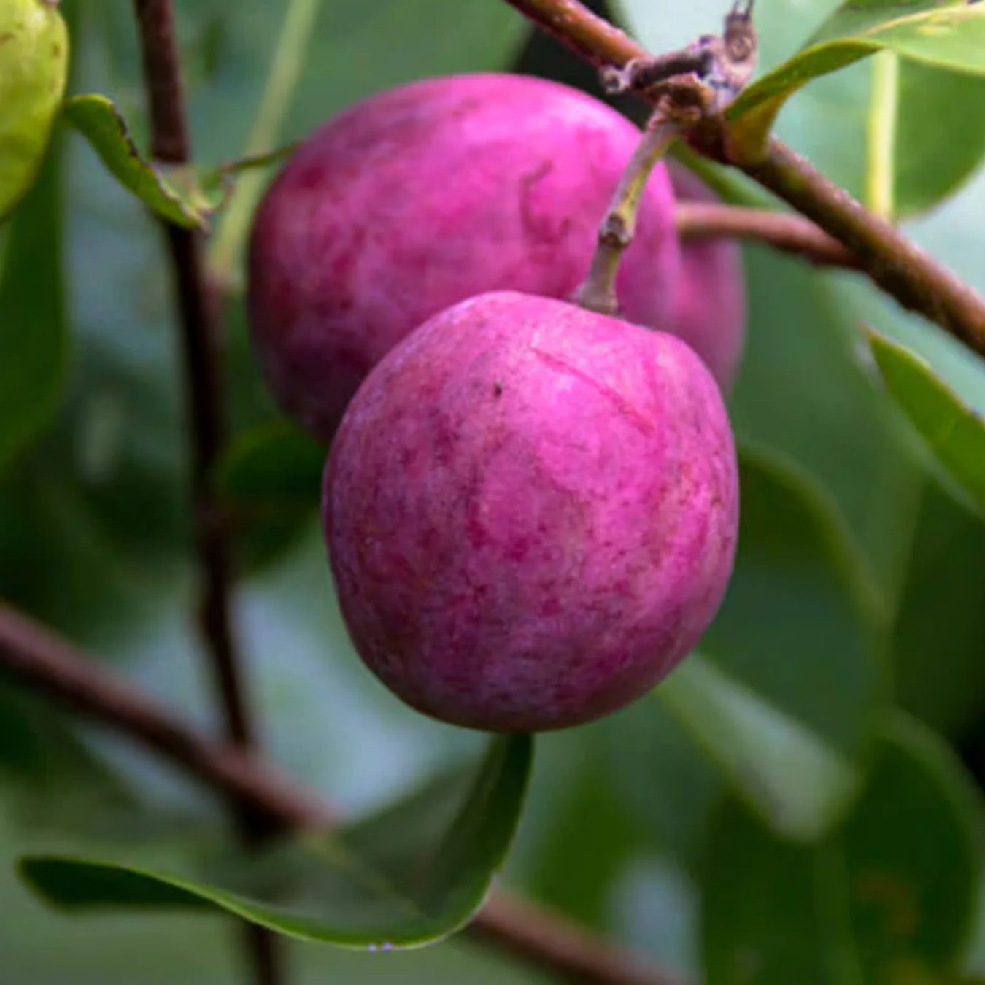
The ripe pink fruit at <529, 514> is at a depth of 8.4 inches.
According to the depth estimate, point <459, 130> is 9.7 inches from the camera.
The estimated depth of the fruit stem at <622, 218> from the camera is 8.8 inches.
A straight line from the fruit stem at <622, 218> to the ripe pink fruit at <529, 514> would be 1.2 inches long.
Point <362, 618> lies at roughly 8.8 inches from the camera.
